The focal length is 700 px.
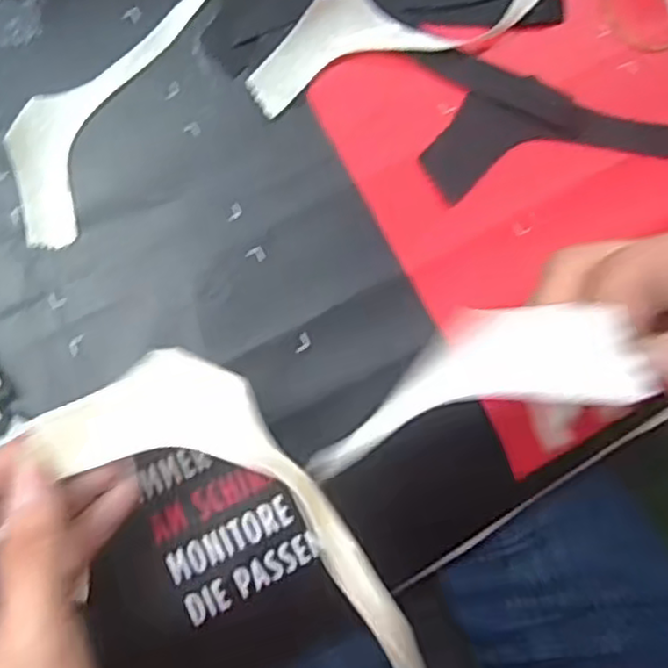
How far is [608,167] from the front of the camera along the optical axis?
36.9 cm

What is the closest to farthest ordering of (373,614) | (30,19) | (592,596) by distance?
(373,614) → (30,19) → (592,596)

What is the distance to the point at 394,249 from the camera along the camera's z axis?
0.348m

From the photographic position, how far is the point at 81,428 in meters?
0.246

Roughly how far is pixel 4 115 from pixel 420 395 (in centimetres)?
24.8

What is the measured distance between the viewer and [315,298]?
0.343m

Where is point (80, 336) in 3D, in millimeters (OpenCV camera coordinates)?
(-122, 0, 322)

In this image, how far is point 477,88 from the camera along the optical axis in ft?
1.172

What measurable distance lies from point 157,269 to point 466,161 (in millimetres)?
164

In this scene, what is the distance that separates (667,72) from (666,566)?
0.317m

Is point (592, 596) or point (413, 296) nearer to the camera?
point (413, 296)

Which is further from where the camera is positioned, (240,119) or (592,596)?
(592,596)

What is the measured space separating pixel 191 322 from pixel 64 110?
4.82 inches

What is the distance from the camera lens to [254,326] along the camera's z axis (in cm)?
33.6

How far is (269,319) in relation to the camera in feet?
1.109

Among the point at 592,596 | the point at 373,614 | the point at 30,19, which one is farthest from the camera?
the point at 592,596

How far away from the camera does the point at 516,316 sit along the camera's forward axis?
0.208 metres

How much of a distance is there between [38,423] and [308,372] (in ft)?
0.441

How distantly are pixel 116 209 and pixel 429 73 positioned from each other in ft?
0.573

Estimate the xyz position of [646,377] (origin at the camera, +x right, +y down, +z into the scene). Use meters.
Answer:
(0.076, 0.008, 0.199)

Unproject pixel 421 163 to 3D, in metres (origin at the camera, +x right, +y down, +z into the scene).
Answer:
(0.042, -0.088, 0.354)

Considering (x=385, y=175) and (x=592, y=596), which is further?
(x=592, y=596)

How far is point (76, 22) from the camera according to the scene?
1.064 ft
